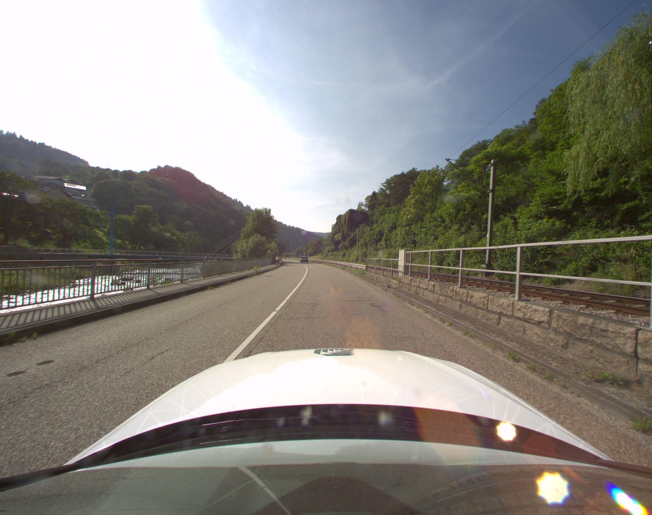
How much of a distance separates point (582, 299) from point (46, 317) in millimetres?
14150

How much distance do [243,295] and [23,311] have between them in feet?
18.4

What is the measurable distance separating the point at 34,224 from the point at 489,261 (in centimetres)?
10416

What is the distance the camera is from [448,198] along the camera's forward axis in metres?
26.0

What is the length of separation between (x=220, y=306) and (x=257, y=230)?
2342 inches

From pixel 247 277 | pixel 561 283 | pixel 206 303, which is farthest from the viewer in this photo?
pixel 247 277

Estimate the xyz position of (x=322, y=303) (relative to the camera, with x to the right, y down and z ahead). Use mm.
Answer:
(-274, 1561, 8123)

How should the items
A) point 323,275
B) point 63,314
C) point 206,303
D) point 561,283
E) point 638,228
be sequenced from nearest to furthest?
point 63,314
point 206,303
point 561,283
point 638,228
point 323,275

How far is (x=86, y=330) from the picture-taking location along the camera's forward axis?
17.0 feet

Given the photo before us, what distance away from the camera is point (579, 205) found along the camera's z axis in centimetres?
1328

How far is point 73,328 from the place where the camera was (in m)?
5.31

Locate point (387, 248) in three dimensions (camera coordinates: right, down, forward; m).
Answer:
(8.86, -1.10, 38.01)

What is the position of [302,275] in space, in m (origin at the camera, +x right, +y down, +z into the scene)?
(-2.39, 1.65, 20.85)

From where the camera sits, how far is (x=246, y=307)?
752 centimetres

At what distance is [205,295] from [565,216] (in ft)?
65.3

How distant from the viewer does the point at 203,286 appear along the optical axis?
11.6 m

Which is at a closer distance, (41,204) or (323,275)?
(323,275)

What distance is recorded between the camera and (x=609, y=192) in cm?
1071

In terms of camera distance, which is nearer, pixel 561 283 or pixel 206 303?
pixel 206 303

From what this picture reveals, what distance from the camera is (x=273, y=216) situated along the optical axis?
238 feet

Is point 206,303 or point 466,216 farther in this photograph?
point 466,216

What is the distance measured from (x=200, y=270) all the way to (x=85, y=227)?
96800mm

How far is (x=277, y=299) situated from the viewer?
28.7 ft
